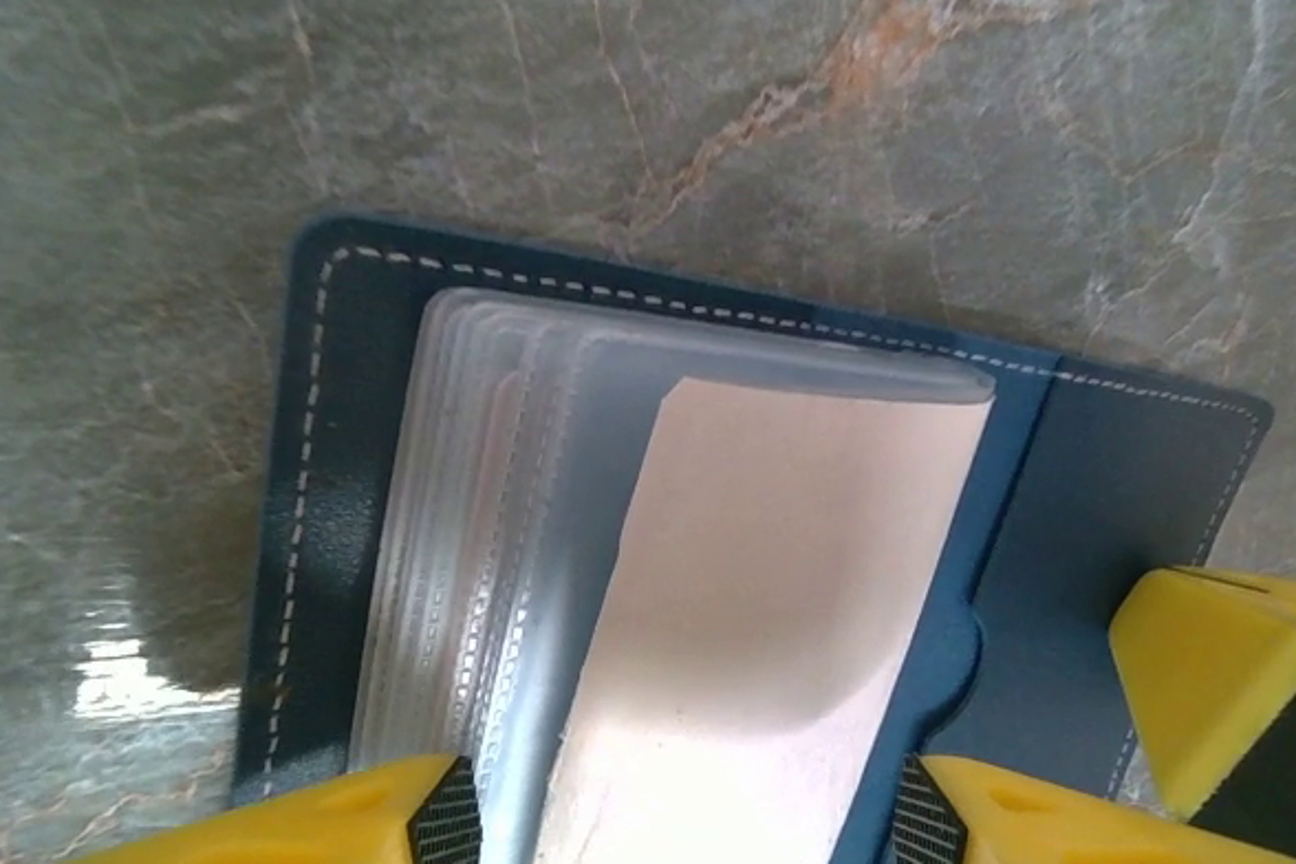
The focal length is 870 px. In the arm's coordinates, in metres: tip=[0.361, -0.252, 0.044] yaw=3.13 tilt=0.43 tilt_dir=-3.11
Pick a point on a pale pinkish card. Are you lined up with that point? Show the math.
Pale pinkish card: pixel (752, 605)
Spot straight below the gripper: (652, 740)
Gap right in the picture ≈ 0.013 m
Gap up in the picture ≈ 0.015 m
Picture right, in the arm's axes = (cos(yaw), sin(yaw)) = (cos(3.13), sin(3.13)) = (-1.000, 0.012)
Picture up, in the arm's axes = (-sin(yaw), cos(yaw)) = (-0.012, -1.000)
Move = gap right × picture right + gap up × picture up = 0.013 × (-1.000, 0.012) + 0.015 × (-0.012, -1.000) = (-0.013, -0.015) m
Target = tip + move = (0.361, -0.252) + (-0.013, -0.015) = (0.348, -0.267) m
Distance to move = √((-0.013)² + (-0.015)²) = 0.01985 m
Lined up (within 0.02 m)? 0.01985 < 0.02, so yes
